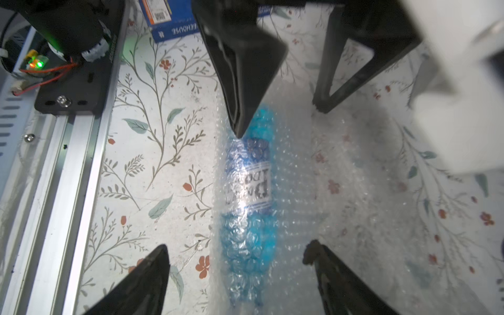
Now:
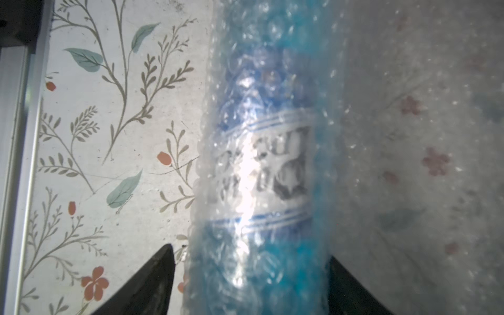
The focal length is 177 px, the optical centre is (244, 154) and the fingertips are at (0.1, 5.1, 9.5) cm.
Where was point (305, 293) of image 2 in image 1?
[274, 235]
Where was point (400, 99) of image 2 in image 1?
[315, 154]
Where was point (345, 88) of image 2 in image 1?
[286, 152]
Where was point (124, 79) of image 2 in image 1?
[162, 139]
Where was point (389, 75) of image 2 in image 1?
[309, 142]
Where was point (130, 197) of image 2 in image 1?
[165, 211]
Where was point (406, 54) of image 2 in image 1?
[316, 132]
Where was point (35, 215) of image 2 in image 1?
[95, 226]
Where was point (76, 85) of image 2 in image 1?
[129, 141]
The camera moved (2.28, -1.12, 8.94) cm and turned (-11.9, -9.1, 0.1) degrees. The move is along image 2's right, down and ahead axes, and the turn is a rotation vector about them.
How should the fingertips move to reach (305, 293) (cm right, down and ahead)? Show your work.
Same point in image 1: (274, 235)
Lens distortion: small
Without the rotation = (274, 235) rotated by (11.9, 9.1, -0.1) degrees = (301, 196)
Shift in y = 196 - 293 = -97 px
Pixels from centre = 196 - 154 = 42 px
Depth = (focal length * move down - pixels from centre * move ahead) / shift = (177 * (-1.12) - 42 * 8.94) / (-97) = (-198.24 - 375.48) / (-97) = -573.72 / (-97) = 5.9 cm
Right of the camera ~ 2.0 cm
Down from the camera ~ 4.3 cm
Offset = (right, down, depth) - fingertips = (2.0, 4.3, 5.9) - (0.1, 5.1, 9.5) = (1.9, -0.8, -3.6) cm
Between the fingers? no
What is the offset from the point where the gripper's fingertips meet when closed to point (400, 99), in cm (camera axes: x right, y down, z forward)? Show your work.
Same point in image 1: (315, 154)
Lens distortion: small
Without the rotation = (315, 154) rotated by (11.9, 9.1, -0.1) degrees = (352, 115)
Shift in x = 352 - 400 = -48 px
Pixels from centre = 352 - 244 = 108 px
Depth = (focal length * move right - pixels from centre * move ahead) / shift = (177 * 2.28 - 108 * 8.94) / (-48) = (403.56 - 965.52) / (-48) = -561.96 / (-48) = 11.7 cm
Right of the camera ~ 10.4 cm
Down from the camera ~ -3.4 cm
Offset = (right, down, depth) - fingertips = (10.4, -3.4, 11.7) - (0.1, 5.1, 9.5) = (10.3, -8.5, 2.2) cm
Between the fingers? no
